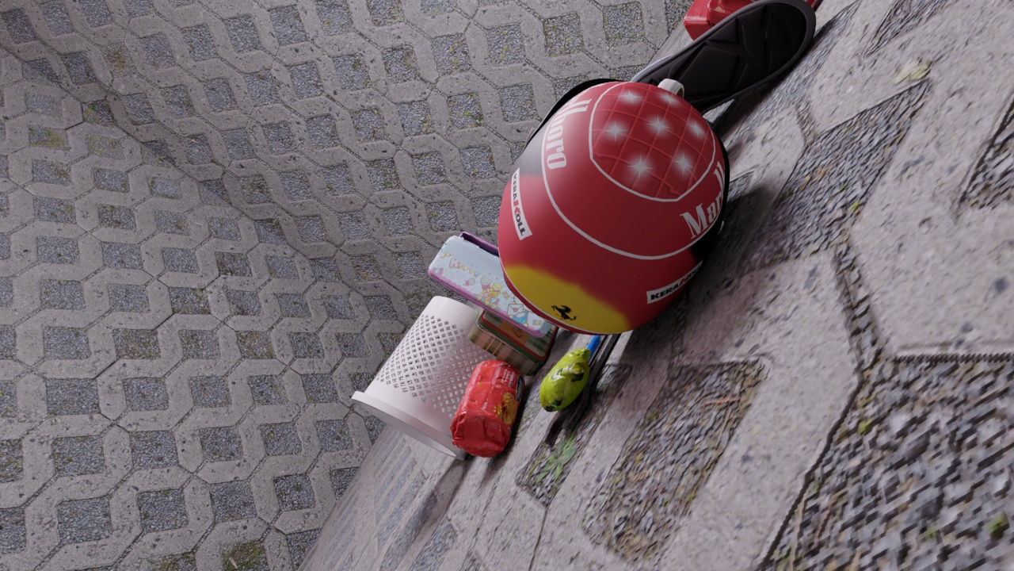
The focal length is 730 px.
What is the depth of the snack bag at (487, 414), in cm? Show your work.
Endpoints: (508, 364), (470, 454)
Physical size ≈ 13.1 cm
Apparent size = √((508 - 470)² + (454 - 364)²) = 98 px
Depth = focal length · physical size / apparent size = 730 · 13.1 / 98 = 97.6 cm
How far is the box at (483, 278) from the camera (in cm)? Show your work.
Endpoints: (433, 258), (554, 327)
Physical size ≈ 19.9 cm
Apparent size = √((554 - 433)² + (327 - 258)²) = 139 px
Depth = focal length · physical size / apparent size = 730 · 19.9 / 139 = 104.5 cm
